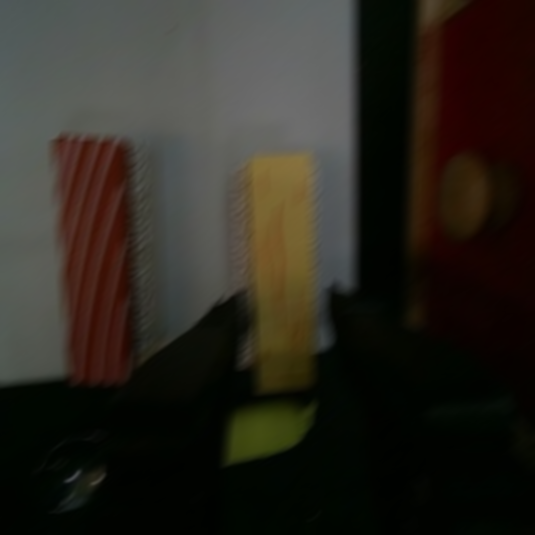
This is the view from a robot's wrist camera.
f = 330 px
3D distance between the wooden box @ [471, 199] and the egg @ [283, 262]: 3.0 inches
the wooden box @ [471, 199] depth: 4.9 inches
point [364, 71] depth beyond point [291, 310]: 0.9 inches
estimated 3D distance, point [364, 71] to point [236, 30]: 2.6 inches
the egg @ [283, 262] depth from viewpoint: 5.5 inches
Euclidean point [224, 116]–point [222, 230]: 1.7 inches
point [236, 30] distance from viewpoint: 6.2 inches
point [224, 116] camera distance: 6.4 inches
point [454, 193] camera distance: 5.2 inches
